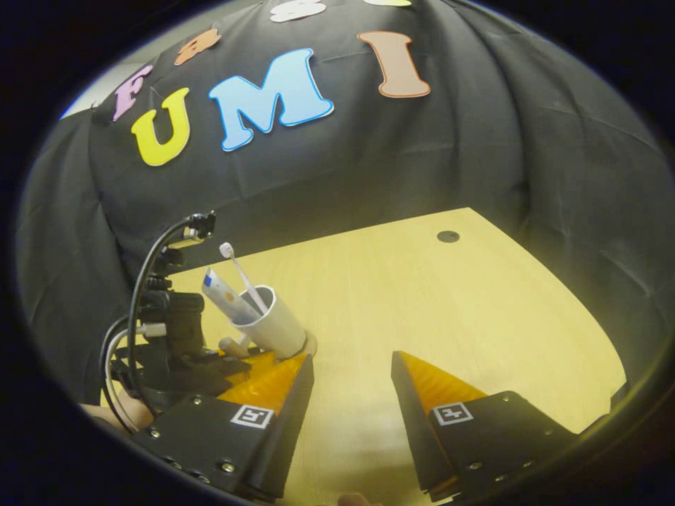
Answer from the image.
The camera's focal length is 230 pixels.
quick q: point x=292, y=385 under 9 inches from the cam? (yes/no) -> Yes.
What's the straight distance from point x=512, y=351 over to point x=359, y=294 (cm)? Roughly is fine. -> It's about 27 centimetres.
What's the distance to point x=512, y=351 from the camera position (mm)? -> 196 millimetres or so.
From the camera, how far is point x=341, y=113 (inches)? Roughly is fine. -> It's roughly 18 inches from the lens.
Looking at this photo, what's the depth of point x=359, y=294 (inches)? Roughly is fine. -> 15 inches.
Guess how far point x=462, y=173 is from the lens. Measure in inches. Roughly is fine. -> 20 inches, roughly.
